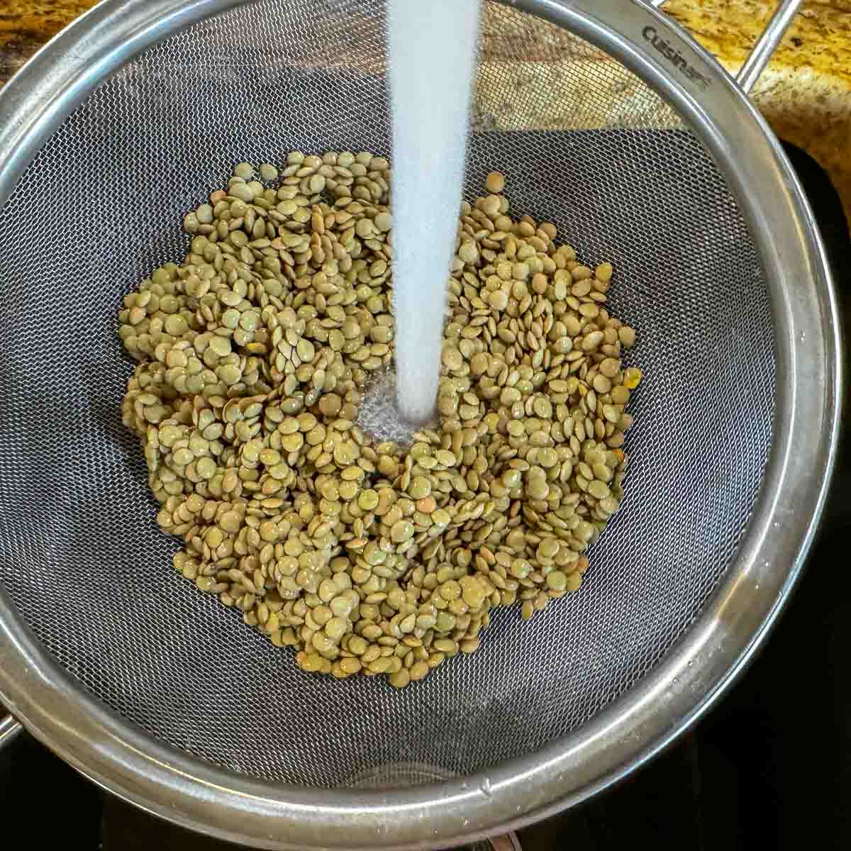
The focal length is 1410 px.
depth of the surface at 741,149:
317 millimeters
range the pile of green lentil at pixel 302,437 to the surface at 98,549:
56 millimeters
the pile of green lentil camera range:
344 millimeters
